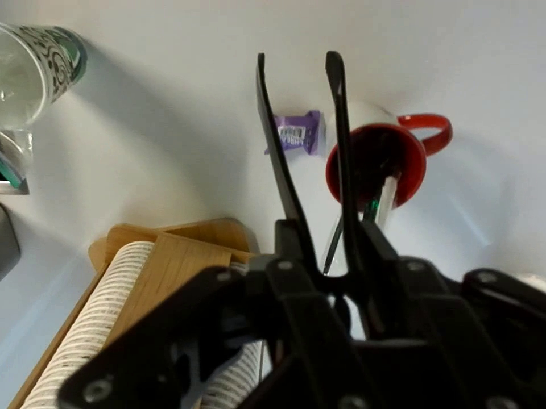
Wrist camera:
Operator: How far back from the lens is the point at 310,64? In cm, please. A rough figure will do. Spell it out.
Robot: Forty-five centimetres
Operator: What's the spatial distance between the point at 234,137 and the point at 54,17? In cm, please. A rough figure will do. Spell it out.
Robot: Twenty-three centimetres
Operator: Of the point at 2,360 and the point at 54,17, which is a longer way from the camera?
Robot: The point at 2,360
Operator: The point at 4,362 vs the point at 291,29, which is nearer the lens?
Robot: The point at 291,29
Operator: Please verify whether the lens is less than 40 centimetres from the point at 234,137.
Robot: No
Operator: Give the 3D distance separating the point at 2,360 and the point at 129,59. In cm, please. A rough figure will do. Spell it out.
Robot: Fifty-eight centimetres
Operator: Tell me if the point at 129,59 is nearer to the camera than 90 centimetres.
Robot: Yes
